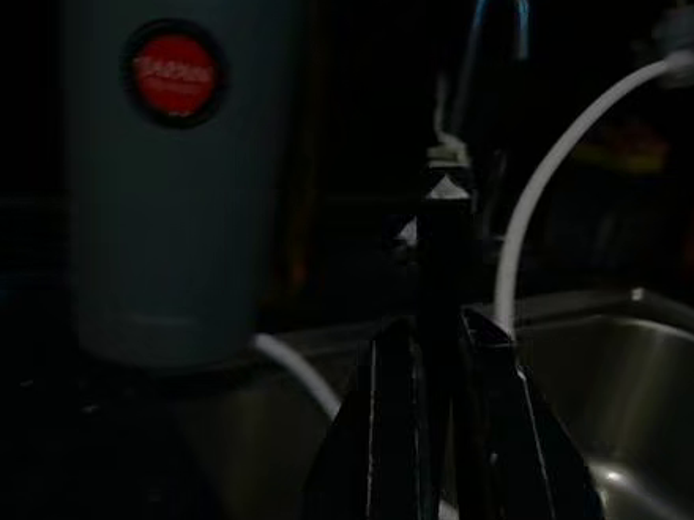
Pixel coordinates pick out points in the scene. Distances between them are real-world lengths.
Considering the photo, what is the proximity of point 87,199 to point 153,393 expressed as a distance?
0.104m

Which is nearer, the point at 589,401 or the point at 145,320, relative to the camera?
the point at 145,320

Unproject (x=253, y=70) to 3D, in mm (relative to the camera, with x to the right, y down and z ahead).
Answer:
(-45, -91, 312)

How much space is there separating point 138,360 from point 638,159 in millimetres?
518

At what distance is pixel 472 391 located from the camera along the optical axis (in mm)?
82

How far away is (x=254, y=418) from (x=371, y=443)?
0.357 metres

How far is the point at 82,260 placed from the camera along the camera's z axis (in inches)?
13.46

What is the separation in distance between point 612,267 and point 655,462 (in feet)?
0.672

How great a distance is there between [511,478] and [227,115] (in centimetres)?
27.0

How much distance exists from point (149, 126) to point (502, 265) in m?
0.223

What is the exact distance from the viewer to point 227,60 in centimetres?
30.2

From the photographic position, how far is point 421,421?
3.11 inches

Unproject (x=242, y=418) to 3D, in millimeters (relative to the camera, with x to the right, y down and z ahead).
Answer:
(-66, 101, 412)

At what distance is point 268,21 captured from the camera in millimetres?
309

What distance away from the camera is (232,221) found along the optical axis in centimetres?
34.1

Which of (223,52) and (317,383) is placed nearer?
(223,52)

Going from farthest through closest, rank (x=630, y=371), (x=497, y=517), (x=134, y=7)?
(x=630, y=371) → (x=134, y=7) → (x=497, y=517)

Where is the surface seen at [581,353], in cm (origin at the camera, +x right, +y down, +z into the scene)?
(22.5, 9.0, 60.5)

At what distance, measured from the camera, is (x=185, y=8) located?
287 mm

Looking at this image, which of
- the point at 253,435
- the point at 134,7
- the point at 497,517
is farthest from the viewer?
the point at 253,435

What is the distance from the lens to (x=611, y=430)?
632 mm

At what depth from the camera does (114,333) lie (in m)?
0.349

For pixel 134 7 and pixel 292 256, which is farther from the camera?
pixel 292 256
